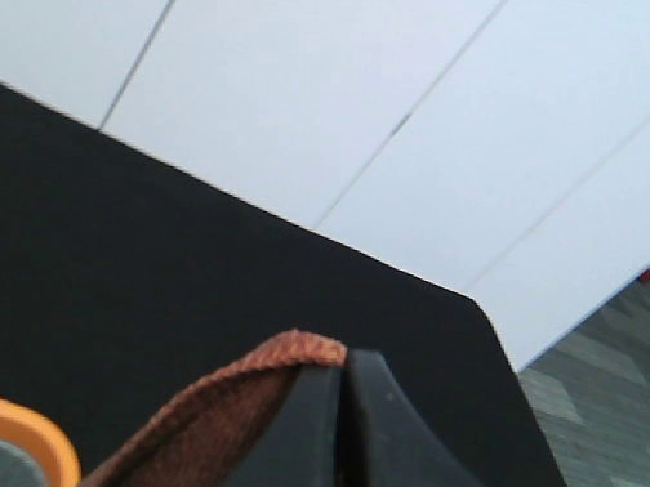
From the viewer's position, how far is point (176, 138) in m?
0.949

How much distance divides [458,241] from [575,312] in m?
0.386

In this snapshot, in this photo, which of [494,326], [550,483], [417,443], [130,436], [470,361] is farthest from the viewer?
[494,326]

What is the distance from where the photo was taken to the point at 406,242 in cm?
114.7

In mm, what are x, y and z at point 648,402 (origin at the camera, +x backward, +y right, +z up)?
(-2988, 1510, -744)

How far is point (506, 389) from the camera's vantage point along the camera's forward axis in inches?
44.59

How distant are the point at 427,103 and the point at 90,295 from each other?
1.779ft

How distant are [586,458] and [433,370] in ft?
5.384

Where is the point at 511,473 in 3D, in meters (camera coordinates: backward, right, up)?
(-0.957, 0.278, -0.343)

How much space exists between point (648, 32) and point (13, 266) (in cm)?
89.4

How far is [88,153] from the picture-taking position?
36.76 inches

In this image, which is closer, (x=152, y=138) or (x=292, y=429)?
(x=292, y=429)

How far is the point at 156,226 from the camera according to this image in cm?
90.4

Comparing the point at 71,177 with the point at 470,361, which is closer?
the point at 71,177

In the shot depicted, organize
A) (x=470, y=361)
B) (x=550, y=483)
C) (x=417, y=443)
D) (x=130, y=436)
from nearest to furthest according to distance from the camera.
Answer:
(x=417, y=443)
(x=130, y=436)
(x=550, y=483)
(x=470, y=361)

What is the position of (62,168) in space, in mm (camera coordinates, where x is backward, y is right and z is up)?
(-877, -357, 103)

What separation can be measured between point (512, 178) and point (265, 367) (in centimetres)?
102.4

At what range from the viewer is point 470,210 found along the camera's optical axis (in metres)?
1.111

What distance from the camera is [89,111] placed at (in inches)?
35.76

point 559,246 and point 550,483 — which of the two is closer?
point 550,483

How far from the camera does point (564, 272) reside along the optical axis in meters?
1.264

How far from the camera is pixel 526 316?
52.99 inches

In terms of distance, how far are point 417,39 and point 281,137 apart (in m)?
0.245
